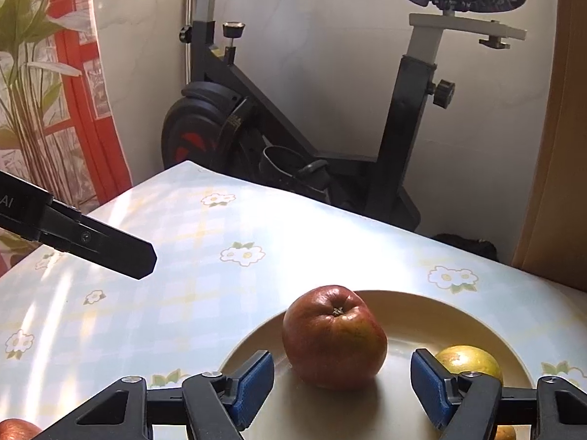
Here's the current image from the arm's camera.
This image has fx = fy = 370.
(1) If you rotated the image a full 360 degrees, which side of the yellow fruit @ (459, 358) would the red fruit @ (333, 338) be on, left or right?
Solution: left
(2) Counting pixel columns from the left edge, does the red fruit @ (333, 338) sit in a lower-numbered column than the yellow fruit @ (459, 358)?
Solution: yes
